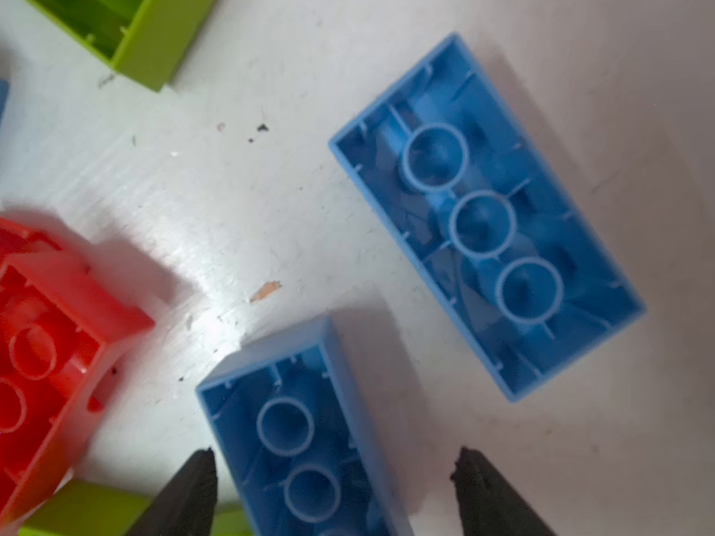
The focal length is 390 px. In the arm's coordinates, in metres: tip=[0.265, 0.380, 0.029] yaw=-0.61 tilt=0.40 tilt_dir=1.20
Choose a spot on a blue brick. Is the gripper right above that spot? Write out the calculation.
Blue brick: pixel (281, 402)
Spot straight below the gripper: (326, 473)
Error right in the image ≈ -0.009 m
Error up in the image ≈ 0.020 m
Image right, in the arm's axes = (cos(yaw), sin(yaw)) = (cos(-0.61), sin(-0.61)) = (0.820, -0.573)
Image up, in the arm's axes = (-sin(yaw), cos(yaw)) = (0.573, 0.820)
Move = error right × image right + error up × image up = -0.009 × (0.820, -0.573) + 0.020 × (0.573, 0.820) = (0.004, 0.022) m
Goal = tip + move = (0.265, 0.380) + (0.004, 0.022) = (0.269, 0.402) m
Length of the move = √(0.004² + 0.022²) = 0.022 m
Lined up (within 0.02 m)? 0.022 ≥ 0.02, so no
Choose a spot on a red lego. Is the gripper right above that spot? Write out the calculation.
Red lego: pixel (14, 414)
Spot straight below the gripper: (326, 473)
Error right in the image ≈ -0.078 m
Error up in the image ≈ 0.014 m
Image right, in the arm's axes = (cos(yaw), sin(yaw)) = (cos(-0.61), sin(-0.61)) = (0.820, -0.573)
Image up, in the arm's axes = (-sin(yaw), cos(yaw)) = (0.573, 0.820)
Move = error right × image right + error up × image up = -0.078 × (0.820, -0.573) + 0.014 × (0.573, 0.820) = (-0.056, 0.056) m
Goal = tip + move = (0.265, 0.380) + (-0.056, 0.056) = (0.209, 0.436) m
Length of the move = √((-0.056)² + 0.056²) = 0.079 m
Lined up (within 0.02 m)? 0.079 ≥ 0.02, so no
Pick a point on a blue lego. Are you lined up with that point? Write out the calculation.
Blue lego: pixel (438, 156)
Spot straight below the gripper: (326, 473)
Error right in the image ≈ 0.025 m
Error up in the image ≈ 0.071 m
Image right, in the arm's axes = (cos(yaw), sin(yaw)) = (cos(-0.61), sin(-0.61)) = (0.820, -0.573)
Image up, in the arm's axes = (-sin(yaw), cos(yaw)) = (0.573, 0.820)
Move = error right × image right + error up × image up = 0.025 × (0.820, -0.573) + 0.071 × (0.573, 0.820) = (0.061, 0.044) m
Goal = tip + move = (0.265, 0.380) + (0.061, 0.044) = (0.326, 0.424) m
Length of the move = √(0.061² + 0.044²) = 0.075 m
Lined up (within 0.02 m)? 0.075 ≥ 0.02, so no
